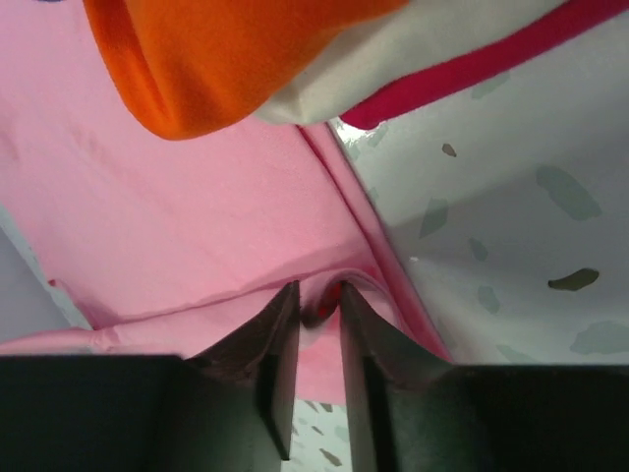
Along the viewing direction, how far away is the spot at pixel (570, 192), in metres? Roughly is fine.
About 0.10 metres
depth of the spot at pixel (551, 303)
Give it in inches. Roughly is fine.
About 5 inches
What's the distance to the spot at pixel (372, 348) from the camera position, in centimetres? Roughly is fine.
About 8 centimetres
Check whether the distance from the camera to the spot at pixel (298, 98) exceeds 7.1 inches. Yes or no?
No
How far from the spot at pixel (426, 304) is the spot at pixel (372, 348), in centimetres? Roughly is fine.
About 8 centimetres
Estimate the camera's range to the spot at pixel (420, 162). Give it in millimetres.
About 126 millimetres
